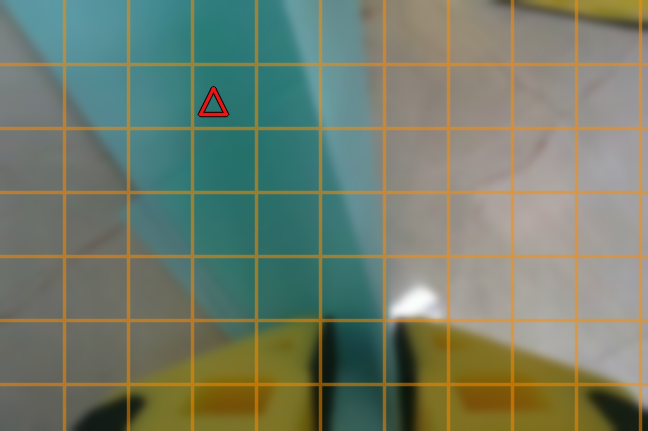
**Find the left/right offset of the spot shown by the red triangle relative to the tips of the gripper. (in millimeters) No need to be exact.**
25 left

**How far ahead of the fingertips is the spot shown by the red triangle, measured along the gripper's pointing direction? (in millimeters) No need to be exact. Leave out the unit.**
13

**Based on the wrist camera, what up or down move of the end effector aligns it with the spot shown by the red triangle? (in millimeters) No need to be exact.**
43 up

